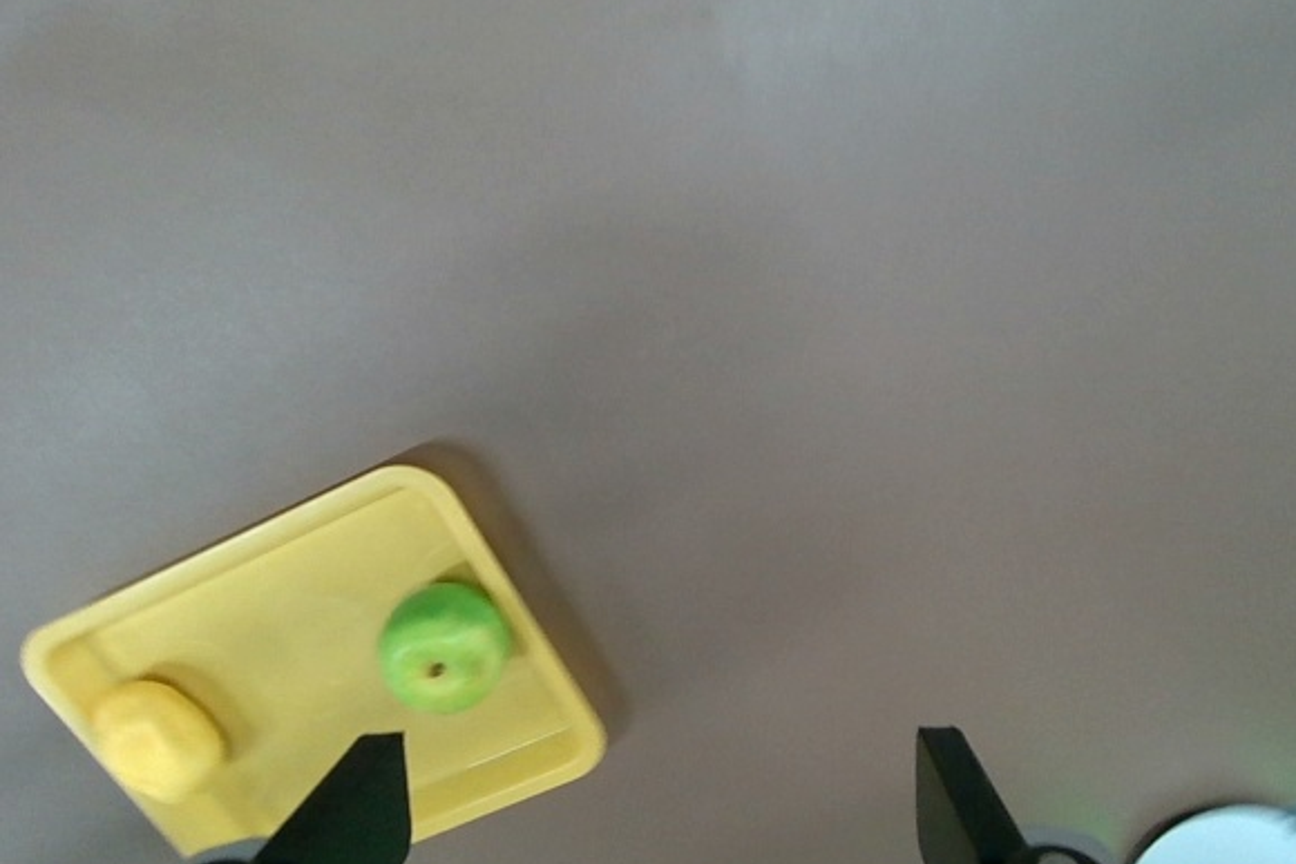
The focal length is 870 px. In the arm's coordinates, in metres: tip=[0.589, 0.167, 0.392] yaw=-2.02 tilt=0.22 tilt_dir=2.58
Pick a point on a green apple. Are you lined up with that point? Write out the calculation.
Green apple: pixel (443, 646)
Going straight down, the gripper lands at: (711, 320)
Gap right in the picture: about -0.166 m
Gap up in the picture: about -0.189 m
Picture right, in the arm's axes = (cos(yaw), sin(yaw)) = (cos(-2.02), sin(-2.02)) = (-0.434, -0.901)
Picture up, in the arm's axes = (-sin(yaw), cos(yaw)) = (0.901, -0.434)
Move = gap right * picture right + gap up * picture up = -0.166 * (-0.434, -0.901) + (-0.189) * (0.901, -0.434) = (-0.098, 0.232) m
Goal = tip + move = (0.589, 0.167) + (-0.098, 0.232) = (0.491, 0.399) m
Distance to move = sqrt((-0.098)^2 + 0.232^2) = 0.252 m
Lined up (within 0.02 m)? 0.252 >= 0.02, so no
